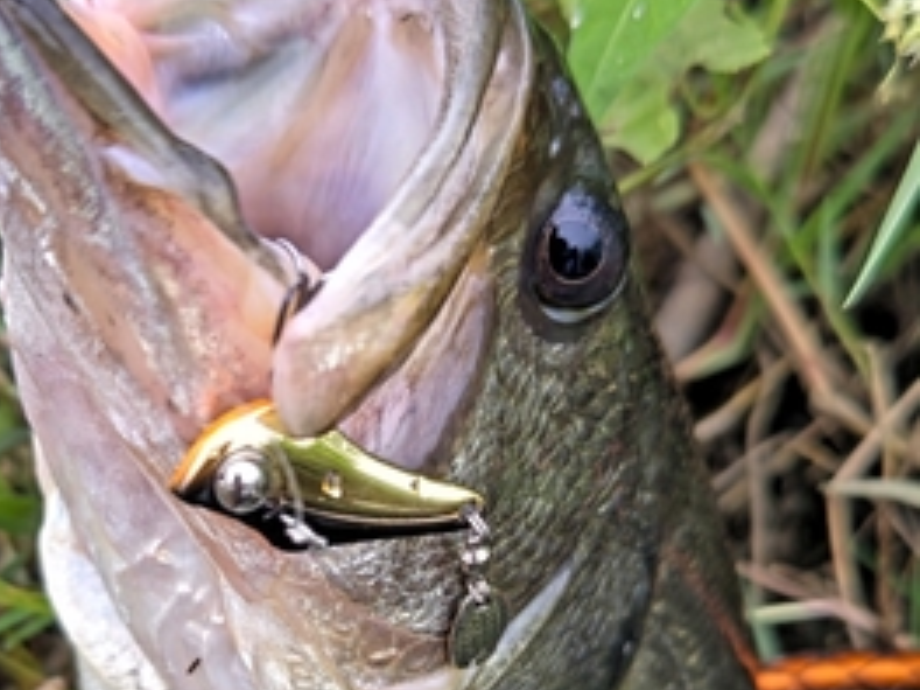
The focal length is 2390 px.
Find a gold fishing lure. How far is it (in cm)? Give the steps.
Location: (341, 506)
Edge pixels: (201, 436), (505, 611)
Span in the image = sqrt((505 - 201)^2 + (611 - 436)^2) = 351 px
True span ≈ 4.3 cm
Distance = focal length * true span / span in the image = 2390 * 4.3 / 351 = 29.3 cm
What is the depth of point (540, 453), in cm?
34.5
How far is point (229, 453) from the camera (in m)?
0.289
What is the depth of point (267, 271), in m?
0.306
